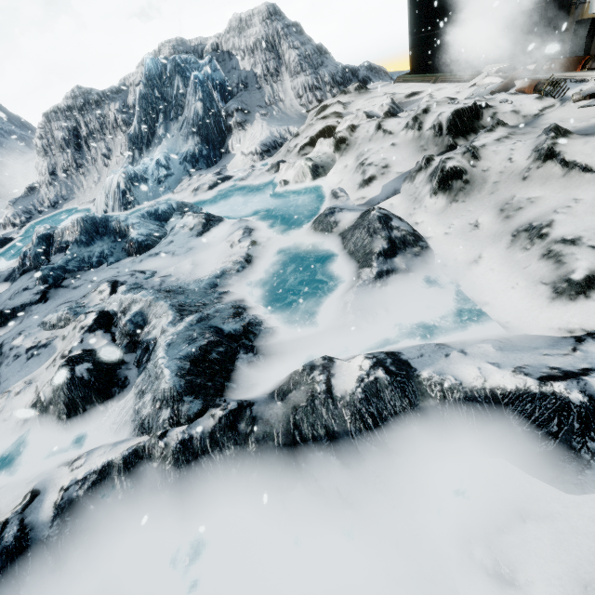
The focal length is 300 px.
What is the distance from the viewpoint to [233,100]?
15.8 m

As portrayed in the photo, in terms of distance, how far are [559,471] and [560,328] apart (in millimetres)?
1469

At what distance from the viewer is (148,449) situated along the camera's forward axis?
10.7 ft

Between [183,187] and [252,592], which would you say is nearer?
[252,592]

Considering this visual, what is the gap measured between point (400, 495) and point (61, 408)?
14.3 feet

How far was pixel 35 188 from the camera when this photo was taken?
17.9m

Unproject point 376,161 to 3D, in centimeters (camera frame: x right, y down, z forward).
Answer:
(194, -332, 726)

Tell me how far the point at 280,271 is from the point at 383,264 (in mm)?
2158

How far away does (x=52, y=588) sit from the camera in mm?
2717

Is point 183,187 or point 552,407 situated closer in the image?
point 552,407

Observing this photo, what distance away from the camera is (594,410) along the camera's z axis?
229 cm

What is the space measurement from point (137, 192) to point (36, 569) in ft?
42.3

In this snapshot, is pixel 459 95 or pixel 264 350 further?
pixel 459 95

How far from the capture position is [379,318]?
4.12 meters

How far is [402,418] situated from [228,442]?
1.78 m

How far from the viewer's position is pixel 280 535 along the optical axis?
263cm

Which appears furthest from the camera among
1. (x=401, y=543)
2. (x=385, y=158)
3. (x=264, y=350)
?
(x=385, y=158)

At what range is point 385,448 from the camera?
110 inches

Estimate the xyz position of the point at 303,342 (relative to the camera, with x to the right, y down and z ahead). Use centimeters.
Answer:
(8, 63, 414)

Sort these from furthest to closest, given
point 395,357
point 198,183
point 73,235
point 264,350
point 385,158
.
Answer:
point 198,183, point 73,235, point 385,158, point 264,350, point 395,357

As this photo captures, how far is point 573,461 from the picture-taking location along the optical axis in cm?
229

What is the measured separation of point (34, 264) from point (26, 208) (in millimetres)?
12475

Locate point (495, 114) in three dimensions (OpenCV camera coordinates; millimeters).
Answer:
(4254, -3934, 6406)
